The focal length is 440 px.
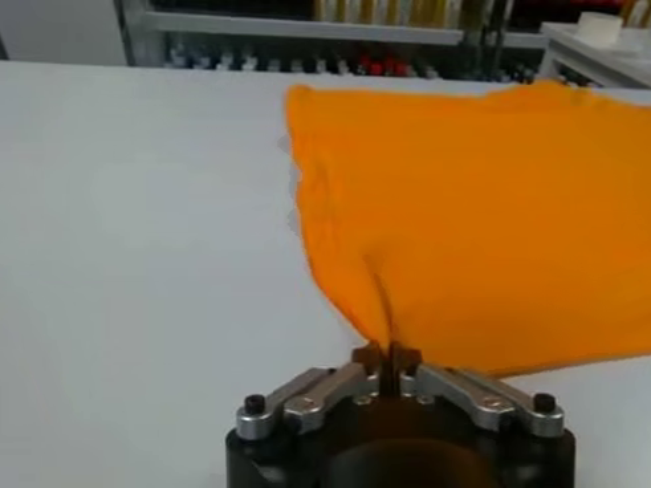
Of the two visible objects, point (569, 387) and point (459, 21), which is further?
point (459, 21)

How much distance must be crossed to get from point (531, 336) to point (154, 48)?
4.513 feet

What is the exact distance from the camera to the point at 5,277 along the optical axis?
0.28 m

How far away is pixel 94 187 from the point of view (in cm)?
36.7

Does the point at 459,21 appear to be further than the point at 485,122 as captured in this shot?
Yes

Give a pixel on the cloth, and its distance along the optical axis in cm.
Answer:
[531, 214], 35.8 cm

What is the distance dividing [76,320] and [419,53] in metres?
1.49

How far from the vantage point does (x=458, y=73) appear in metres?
1.33

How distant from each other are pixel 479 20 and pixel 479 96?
759 mm

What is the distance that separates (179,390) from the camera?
0.22m

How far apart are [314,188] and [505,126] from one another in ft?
0.90

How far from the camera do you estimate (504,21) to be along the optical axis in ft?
3.82

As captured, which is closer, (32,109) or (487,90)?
(32,109)

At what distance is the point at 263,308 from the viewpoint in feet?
0.88

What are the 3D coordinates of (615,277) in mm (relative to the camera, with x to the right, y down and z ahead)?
(206, 24, 294)

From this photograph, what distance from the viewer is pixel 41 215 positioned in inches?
13.18

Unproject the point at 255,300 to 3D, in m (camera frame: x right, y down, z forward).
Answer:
(-0.043, 0.035, 0.273)

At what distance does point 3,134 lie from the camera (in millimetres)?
431
